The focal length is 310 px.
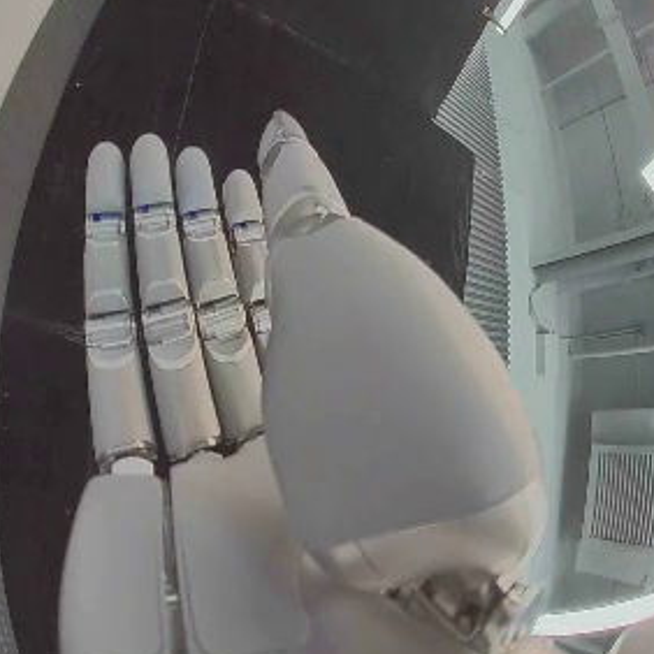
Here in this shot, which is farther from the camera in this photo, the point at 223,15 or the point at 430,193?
the point at 430,193

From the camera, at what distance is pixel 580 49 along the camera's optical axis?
66.55 inches

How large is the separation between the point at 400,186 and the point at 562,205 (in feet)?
6.173

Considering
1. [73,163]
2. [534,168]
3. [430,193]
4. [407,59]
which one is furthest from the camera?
[534,168]

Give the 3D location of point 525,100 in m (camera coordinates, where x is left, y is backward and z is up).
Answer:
(-1.537, -1.828, 1.308)

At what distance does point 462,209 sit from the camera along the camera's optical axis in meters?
1.186

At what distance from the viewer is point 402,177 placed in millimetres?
1022

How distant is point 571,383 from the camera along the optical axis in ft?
6.020

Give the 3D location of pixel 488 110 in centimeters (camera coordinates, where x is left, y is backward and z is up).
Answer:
(-97.0, -151.4, 98.9)

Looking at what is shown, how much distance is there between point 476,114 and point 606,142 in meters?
1.356

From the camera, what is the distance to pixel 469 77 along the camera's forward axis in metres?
1.440

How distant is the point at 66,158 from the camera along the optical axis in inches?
21.51

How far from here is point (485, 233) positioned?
1405 mm

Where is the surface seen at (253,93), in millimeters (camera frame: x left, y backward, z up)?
(213, -764, 517)

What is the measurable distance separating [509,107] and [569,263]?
3.035 feet

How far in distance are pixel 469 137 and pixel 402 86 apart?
61.4cm

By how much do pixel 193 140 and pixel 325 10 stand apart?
52.8 cm

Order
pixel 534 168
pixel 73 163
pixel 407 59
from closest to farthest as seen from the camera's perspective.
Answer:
pixel 73 163 → pixel 407 59 → pixel 534 168

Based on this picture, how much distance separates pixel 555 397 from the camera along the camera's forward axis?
1.705m

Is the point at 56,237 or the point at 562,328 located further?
the point at 562,328

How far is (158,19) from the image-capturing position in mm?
601

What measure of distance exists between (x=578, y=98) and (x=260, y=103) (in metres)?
2.768

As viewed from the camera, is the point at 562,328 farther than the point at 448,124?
Yes
